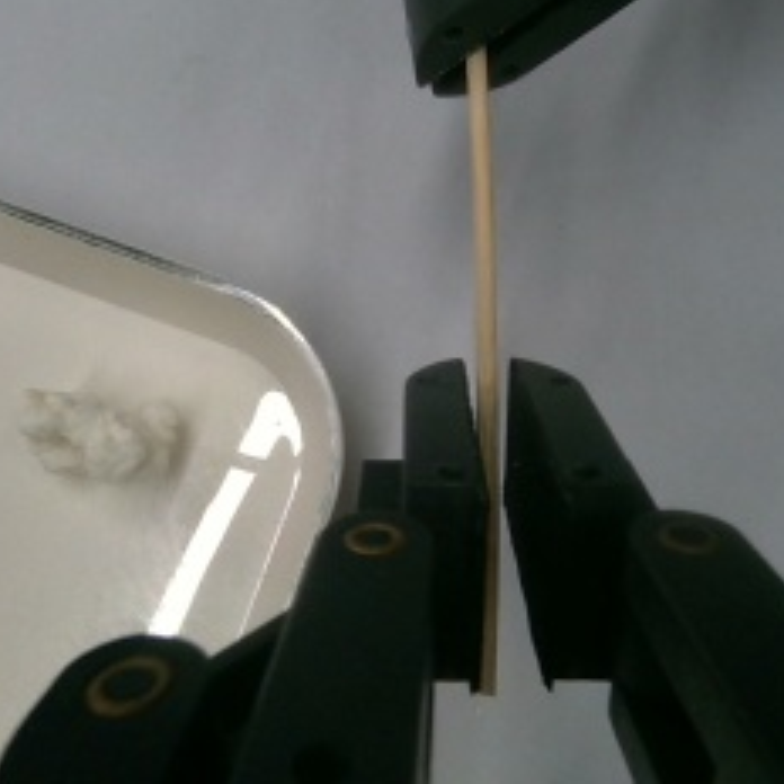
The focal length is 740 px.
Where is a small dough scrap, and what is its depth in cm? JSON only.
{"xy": [89, 441], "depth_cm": 12.4}
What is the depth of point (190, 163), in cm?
15.1
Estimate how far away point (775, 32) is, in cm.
15.3
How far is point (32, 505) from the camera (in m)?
0.137
